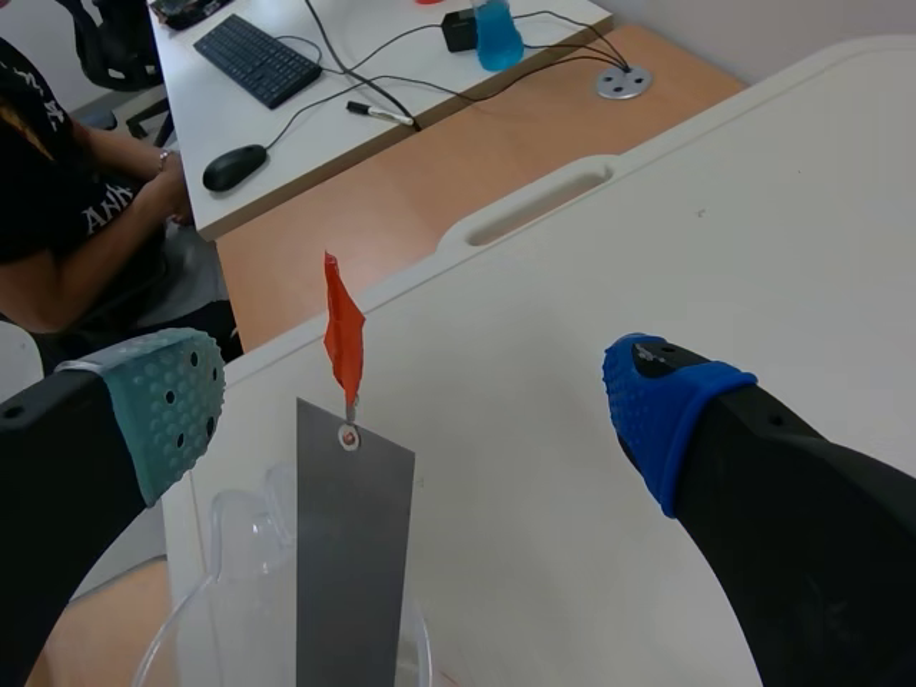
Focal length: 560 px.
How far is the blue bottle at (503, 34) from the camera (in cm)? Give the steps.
True span ≈ 5.8 cm
Edge pixels: (479, 36), (519, 33)
Span in pixels = √((519 − 479)² + (36 − 33)²) = 40 px
Distance from the camera = focal length × true span / span in pixels = 560 × 5.8 / 40 = 81.2 cm
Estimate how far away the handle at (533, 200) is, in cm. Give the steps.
True span ≈ 13.2 cm
Edge pixels: (437, 251), (618, 157)
Span in pixels = √((618 − 437)² + (251 − 157)²) = 204 px
Distance from the camera = focal length × true span / span in pixels = 560 × 13.2 / 204 = 36.2 cm
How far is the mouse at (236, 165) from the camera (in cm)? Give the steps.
True span ≈ 10.6 cm
Edge pixels: (203, 185), (265, 148)
Span in pixels = √((265 − 203)² + (185 − 148)²) = 72 px
Distance from the camera = focal length × true span / span in pixels = 560 × 10.6 / 72 = 82.4 cm
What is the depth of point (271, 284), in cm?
71.0
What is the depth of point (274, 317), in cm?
68.0
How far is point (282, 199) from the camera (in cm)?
81.1
